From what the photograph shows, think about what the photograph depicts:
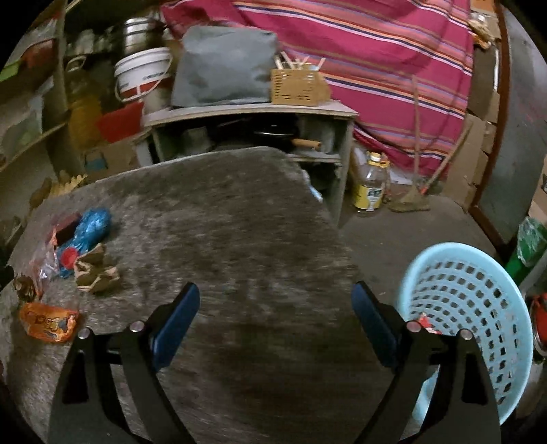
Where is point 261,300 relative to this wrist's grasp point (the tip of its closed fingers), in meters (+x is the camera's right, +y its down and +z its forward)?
(-0.013, 0.028, 0.043)

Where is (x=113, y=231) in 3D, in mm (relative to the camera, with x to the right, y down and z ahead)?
(-239, 10, 245)

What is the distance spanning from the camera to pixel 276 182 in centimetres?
31.4

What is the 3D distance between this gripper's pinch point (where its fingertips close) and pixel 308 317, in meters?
0.054

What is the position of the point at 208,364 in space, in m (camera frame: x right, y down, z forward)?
(-0.050, 0.105, 0.128)

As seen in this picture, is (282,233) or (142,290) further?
(282,233)

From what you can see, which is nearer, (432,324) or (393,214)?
(432,324)

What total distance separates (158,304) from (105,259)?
0.120 meters

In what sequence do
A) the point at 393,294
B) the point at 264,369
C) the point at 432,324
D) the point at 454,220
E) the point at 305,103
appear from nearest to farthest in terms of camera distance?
the point at 264,369
the point at 432,324
the point at 305,103
the point at 393,294
the point at 454,220

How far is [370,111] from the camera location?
93.3 cm

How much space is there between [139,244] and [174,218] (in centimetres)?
6.1

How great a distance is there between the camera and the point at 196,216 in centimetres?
26.3

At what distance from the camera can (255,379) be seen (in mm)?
119

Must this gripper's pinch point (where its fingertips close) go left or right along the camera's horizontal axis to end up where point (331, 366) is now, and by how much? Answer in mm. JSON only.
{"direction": "right", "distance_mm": 40}

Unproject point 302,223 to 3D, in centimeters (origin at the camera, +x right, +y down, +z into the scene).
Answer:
(3.2, -0.1, 24.2)

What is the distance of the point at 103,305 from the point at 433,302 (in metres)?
0.451

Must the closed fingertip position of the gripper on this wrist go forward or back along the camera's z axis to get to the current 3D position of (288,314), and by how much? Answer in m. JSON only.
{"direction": "forward", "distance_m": 0.032}

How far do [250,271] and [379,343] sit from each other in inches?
5.60

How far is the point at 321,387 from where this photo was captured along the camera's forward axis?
0.110 metres

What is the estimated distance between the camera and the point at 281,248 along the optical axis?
0.215 meters

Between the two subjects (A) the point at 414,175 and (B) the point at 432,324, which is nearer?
(B) the point at 432,324

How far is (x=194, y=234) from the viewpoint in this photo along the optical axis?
237 mm

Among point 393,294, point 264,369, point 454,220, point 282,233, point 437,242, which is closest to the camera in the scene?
point 264,369

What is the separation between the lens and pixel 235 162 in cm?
37.5

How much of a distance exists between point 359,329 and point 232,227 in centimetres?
17.3

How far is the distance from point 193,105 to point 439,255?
0.969m

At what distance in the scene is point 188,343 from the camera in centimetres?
14.0
